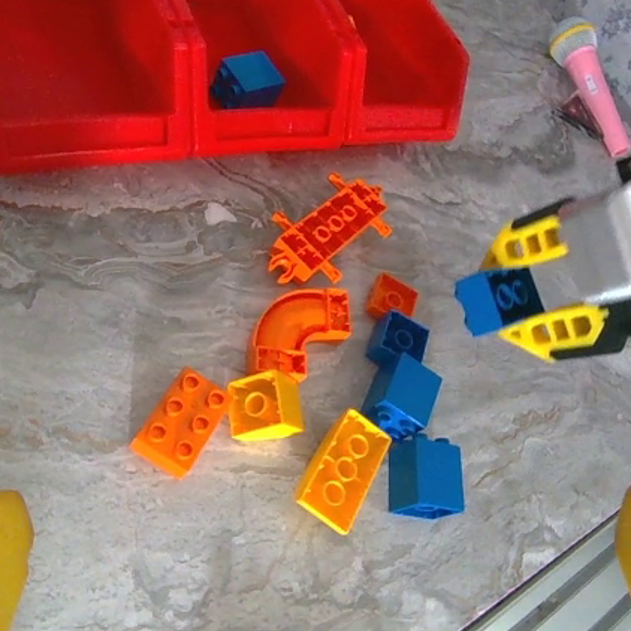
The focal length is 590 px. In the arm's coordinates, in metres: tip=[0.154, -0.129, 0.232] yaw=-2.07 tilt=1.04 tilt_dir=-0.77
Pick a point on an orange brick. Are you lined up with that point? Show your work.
Orange brick: pixel (171, 441)
Going straight down, the gripper lands at: (117, 600)
Error right in the image ≈ 0.011 m
Error up in the image ≈ 0.071 m
Image right, in the arm's axes = (cos(yaw), sin(yaw)) = (cos(-2.07), sin(-2.07)) = (-0.479, -0.878)
Image up, in the arm's axes = (-sin(yaw), cos(yaw)) = (0.878, -0.479)
Move = error right × image right + error up × image up = 0.011 × (-0.479, -0.878) + 0.071 × (0.878, -0.479) = (0.057, -0.044) m
Target = tip + move = (0.154, -0.129) + (0.057, -0.044) = (0.211, -0.173) m
Distance to move = √(0.057² + (-0.044)²) = 0.072 m
Lined up (within 0.02 m)? 0.072 ≥ 0.02, so no
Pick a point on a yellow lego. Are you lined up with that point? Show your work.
Yellow lego: pixel (343, 468)
Going straight down, the gripper lands at: (117, 600)
Error right in the image ≈ 0.110 m
Error up in the image ≈ 0.070 m
Image right, in the arm's axes = (cos(yaw), sin(yaw)) = (cos(-2.07), sin(-2.07)) = (-0.479, -0.878)
Image up, in the arm's axes = (-sin(yaw), cos(yaw)) = (0.878, -0.479)
Move = error right × image right + error up × image up = 0.110 × (-0.479, -0.878) + 0.070 × (0.878, -0.479) = (0.009, -0.130) m
Target = tip + move = (0.154, -0.129) + (0.009, -0.130) = (0.163, -0.259) m
Distance to move = √(0.009² + (-0.130)²) = 0.130 m
Lined up (within 0.02 m)? 0.130 ≥ 0.02, so no
